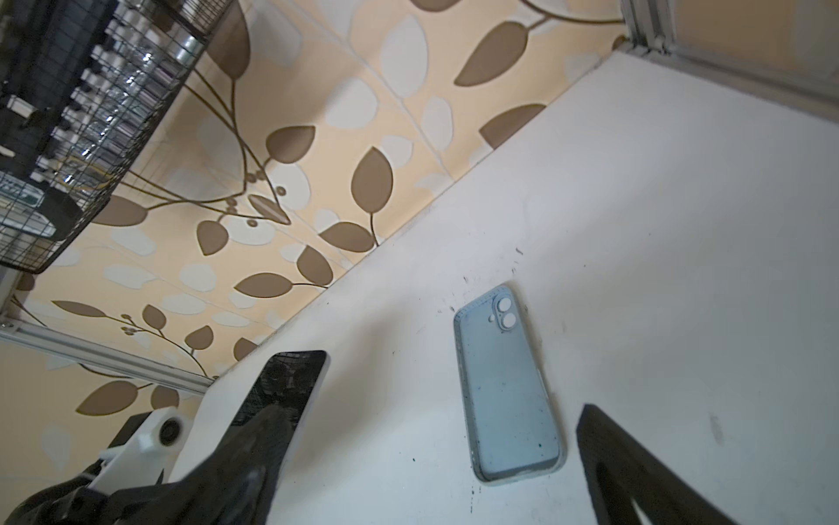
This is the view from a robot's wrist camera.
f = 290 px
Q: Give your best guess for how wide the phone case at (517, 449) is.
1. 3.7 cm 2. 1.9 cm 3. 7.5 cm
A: 3
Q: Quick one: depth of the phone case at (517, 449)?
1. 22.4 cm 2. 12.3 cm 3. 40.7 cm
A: 1
